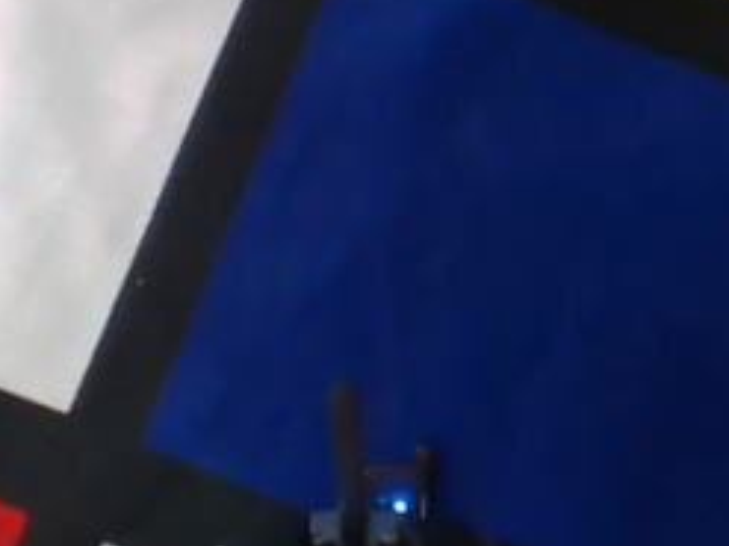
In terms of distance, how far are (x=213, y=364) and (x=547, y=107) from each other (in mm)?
119

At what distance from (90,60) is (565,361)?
15.7cm

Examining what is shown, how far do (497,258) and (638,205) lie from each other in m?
0.04

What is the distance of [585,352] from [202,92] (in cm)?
13.0

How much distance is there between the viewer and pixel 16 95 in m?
0.37

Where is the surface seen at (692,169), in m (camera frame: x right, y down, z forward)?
(0.094, -0.030, 0.382)

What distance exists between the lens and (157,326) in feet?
1.20

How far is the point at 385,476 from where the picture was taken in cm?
36.2

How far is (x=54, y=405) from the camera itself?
1.186 ft

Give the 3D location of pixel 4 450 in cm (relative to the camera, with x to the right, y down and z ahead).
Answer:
(-9.5, 4.7, 36.0)

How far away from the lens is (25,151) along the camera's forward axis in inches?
14.41

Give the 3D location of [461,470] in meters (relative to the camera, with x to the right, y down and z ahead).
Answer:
(0.027, 0.054, 0.369)

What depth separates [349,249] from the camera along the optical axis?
37.2 cm

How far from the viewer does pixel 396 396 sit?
37.0 cm

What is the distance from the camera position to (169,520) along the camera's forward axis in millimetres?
362

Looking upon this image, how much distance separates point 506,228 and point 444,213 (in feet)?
0.06

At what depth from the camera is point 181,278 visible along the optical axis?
1.205ft

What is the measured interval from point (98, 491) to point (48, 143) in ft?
0.31
